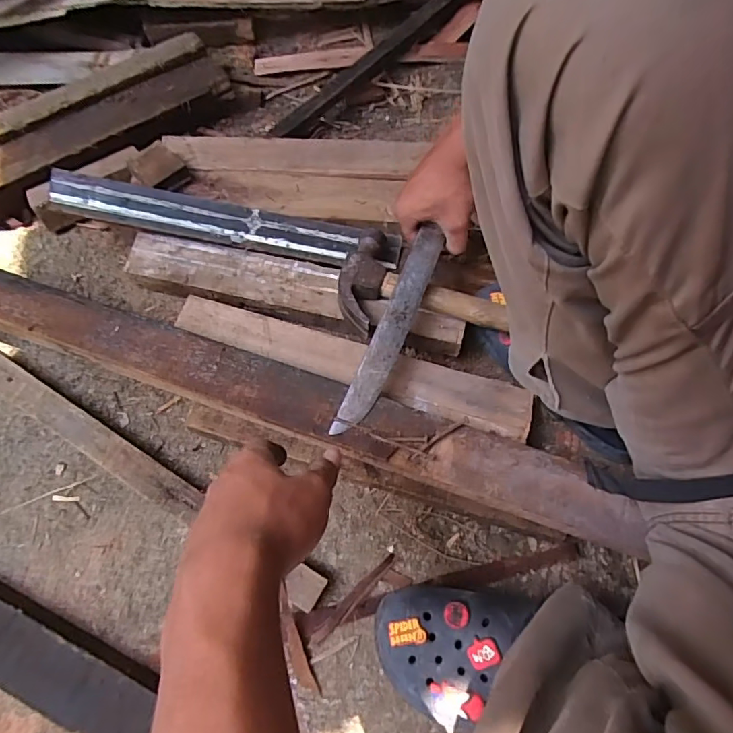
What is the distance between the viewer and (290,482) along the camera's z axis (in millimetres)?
265

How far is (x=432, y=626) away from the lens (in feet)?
1.399

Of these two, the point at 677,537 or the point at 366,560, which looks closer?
the point at 677,537

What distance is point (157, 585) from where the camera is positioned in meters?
0.478

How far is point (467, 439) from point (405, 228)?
0.232m

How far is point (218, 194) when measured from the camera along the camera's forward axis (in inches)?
23.63

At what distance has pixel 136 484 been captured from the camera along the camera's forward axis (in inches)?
19.37

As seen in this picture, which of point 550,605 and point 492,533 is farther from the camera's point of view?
point 492,533

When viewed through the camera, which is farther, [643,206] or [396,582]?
[396,582]

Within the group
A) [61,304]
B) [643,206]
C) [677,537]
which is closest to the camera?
[643,206]

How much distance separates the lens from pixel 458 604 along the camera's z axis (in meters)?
0.431

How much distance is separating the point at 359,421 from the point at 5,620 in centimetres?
35.6

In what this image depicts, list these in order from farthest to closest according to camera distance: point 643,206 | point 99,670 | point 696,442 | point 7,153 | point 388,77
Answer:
point 388,77
point 7,153
point 99,670
point 696,442
point 643,206

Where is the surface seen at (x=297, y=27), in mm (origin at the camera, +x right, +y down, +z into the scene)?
(-107, -527, 766)

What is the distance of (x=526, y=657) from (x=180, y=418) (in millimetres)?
410

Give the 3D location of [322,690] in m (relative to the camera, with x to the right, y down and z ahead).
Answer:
(-0.040, 0.296, 0.451)

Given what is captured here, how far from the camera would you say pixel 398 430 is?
46.4 cm

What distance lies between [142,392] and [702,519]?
0.529 m

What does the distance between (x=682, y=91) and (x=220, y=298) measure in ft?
1.586

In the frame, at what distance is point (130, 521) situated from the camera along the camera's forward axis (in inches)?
19.68

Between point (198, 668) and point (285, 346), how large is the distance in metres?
0.387

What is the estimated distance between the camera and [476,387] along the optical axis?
1.702ft

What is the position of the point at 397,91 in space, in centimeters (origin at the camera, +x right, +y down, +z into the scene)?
(4.7, -41.2, 74.0)
